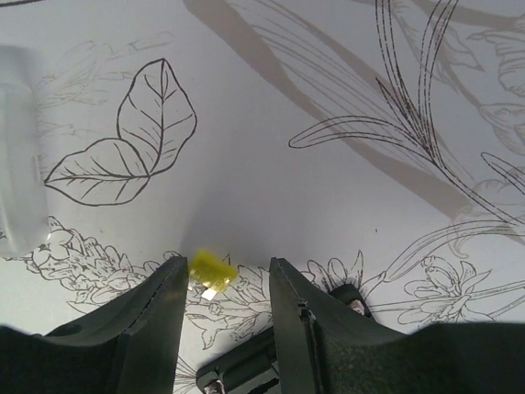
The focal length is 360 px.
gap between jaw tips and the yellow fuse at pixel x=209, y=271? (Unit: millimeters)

6mm.

